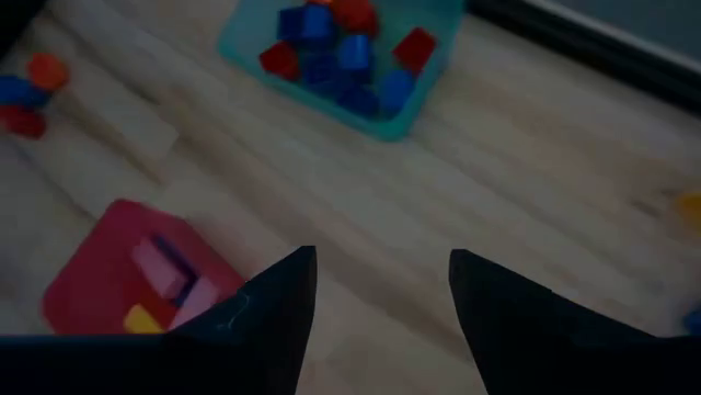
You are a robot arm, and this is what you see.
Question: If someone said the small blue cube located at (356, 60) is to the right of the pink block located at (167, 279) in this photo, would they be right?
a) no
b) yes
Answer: b

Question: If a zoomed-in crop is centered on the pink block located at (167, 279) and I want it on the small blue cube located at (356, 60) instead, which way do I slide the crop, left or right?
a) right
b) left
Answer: a

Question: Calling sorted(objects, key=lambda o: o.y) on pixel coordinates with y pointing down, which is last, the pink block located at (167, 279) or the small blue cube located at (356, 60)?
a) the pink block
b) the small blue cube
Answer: a

